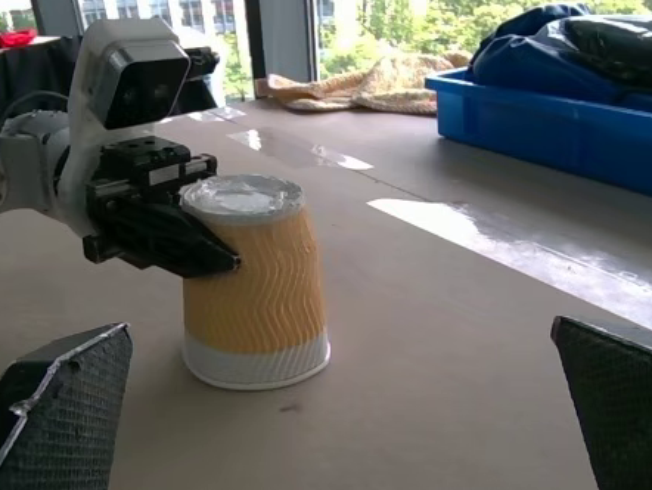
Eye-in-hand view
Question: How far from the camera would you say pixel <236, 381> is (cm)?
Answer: Seen from the camera, pixel <236, 381> lies at a depth of 26.5 cm.

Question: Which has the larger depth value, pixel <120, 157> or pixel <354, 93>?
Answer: Between pixel <120, 157> and pixel <354, 93>, the more distant from the lens is pixel <354, 93>.

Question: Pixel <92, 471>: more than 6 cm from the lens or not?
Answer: Yes

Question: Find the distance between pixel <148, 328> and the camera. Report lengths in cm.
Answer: The z-distance from the camera to pixel <148, 328> is 31.6 cm.

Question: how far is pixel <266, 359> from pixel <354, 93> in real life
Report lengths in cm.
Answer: Straight-line distance, pixel <354, 93> to pixel <266, 359>: 57.6 cm.

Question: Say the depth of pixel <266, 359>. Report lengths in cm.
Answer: Pixel <266, 359> sits 26.1 cm from the camera.

